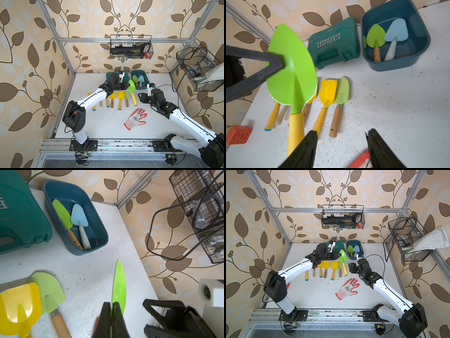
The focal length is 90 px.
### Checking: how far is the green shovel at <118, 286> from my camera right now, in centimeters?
about 13.8 centimeters

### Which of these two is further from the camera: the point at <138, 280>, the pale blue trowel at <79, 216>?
the point at <138, 280>

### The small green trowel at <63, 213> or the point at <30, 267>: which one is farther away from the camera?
the small green trowel at <63, 213>

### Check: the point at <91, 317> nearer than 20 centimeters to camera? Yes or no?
no

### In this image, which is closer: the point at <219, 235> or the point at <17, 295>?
the point at <17, 295>

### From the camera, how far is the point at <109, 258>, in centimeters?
about 43.6 centimeters

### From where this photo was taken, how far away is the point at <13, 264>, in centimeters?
about 22.1 centimeters

